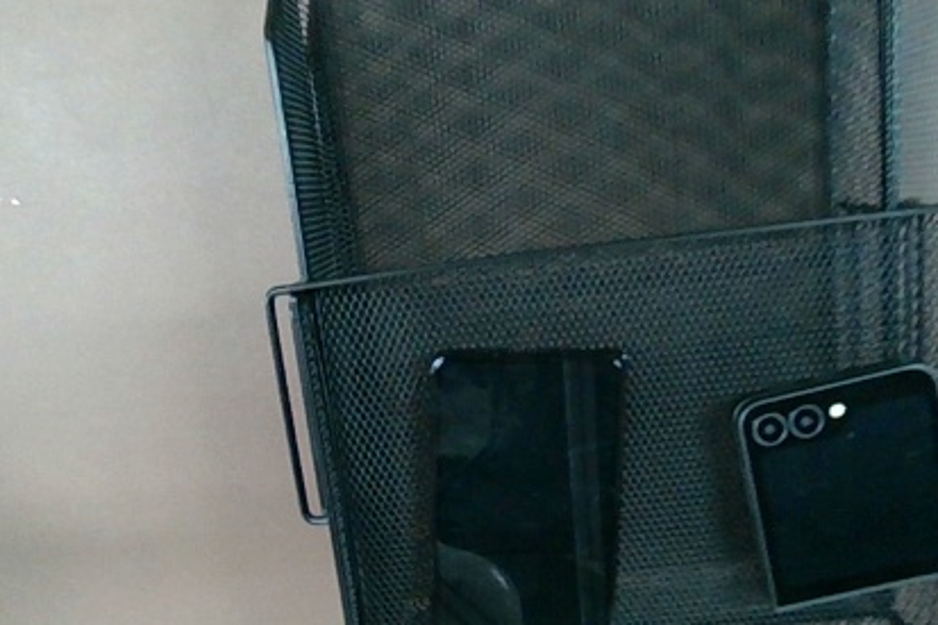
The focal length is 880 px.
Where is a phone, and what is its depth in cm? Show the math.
Pixel: (848, 462)
Edges: (831, 382), (873, 589)
Apparent size = sqrt((873 - 831)^2 + (589 - 382)^2) = 211 px
True size: about 8.1 cm
Depth = focal length * true size / apparent size = 880 * 8.1 / 211 = 33.8 cm
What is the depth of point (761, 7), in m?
0.411
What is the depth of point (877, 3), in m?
0.375
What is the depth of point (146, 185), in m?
0.435
